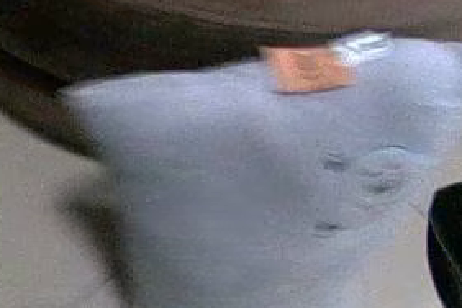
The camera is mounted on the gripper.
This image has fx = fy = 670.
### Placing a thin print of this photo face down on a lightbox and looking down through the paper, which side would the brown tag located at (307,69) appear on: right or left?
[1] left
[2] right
[1] left

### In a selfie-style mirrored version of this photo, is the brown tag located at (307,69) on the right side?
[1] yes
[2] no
[2] no

